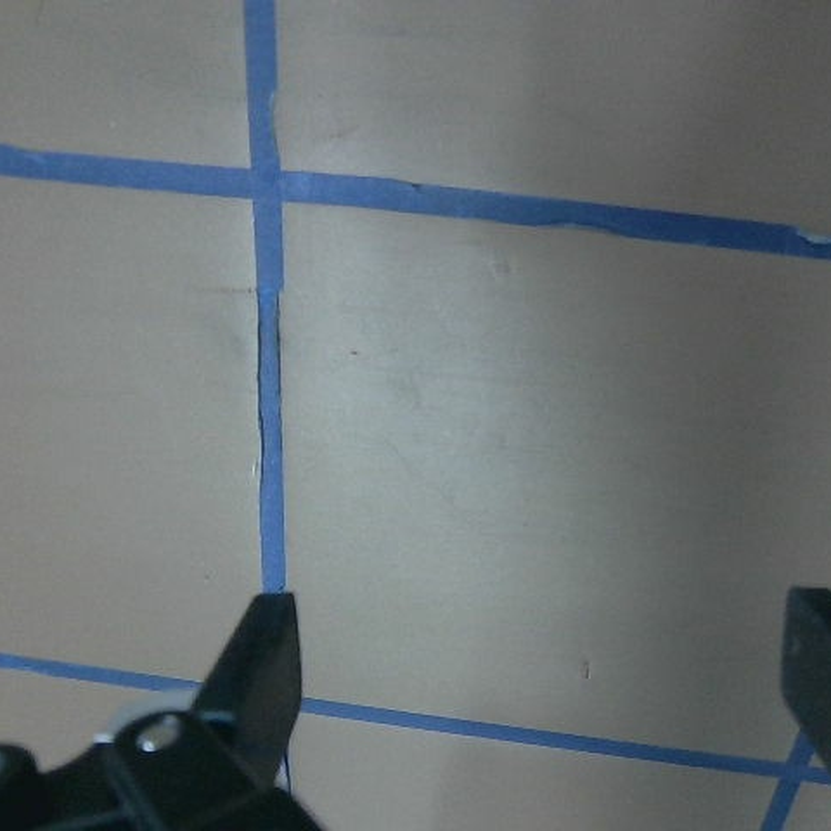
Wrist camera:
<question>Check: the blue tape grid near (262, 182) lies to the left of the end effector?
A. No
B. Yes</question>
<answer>B</answer>
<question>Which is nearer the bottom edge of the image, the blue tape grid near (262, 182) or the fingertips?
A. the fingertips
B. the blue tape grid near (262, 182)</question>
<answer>A</answer>
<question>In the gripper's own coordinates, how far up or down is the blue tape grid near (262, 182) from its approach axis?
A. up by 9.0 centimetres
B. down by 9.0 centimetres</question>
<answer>A</answer>
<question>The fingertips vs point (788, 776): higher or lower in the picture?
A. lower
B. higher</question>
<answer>B</answer>
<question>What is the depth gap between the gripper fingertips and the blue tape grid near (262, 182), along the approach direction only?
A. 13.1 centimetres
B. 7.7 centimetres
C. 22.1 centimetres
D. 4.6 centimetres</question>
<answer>A</answer>
